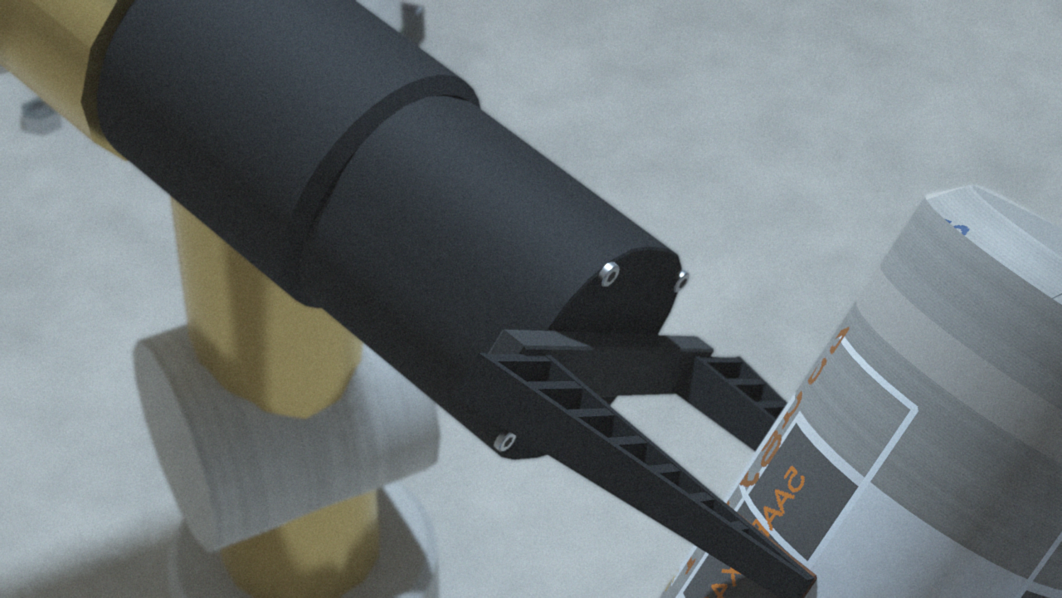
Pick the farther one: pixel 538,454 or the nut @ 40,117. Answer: nut @ 40,117
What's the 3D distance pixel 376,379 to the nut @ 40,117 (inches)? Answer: 16.4
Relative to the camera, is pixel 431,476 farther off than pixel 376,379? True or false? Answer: True.
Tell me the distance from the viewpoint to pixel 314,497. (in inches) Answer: 29.2
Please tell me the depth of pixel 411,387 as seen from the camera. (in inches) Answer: 29.1
